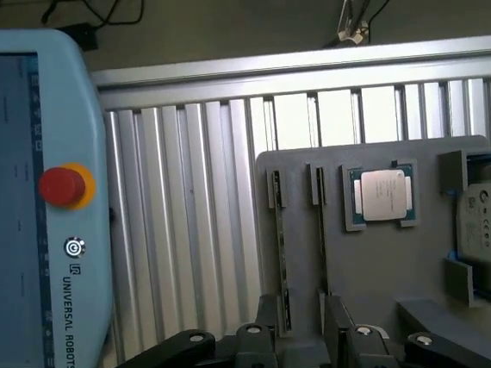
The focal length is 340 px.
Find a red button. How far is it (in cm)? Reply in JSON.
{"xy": [60, 184], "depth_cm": 25.3}
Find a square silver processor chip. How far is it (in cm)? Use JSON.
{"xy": [384, 187], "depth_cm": 28.9}
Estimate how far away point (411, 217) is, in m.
0.29
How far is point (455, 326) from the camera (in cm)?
24.3
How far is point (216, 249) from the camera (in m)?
0.32
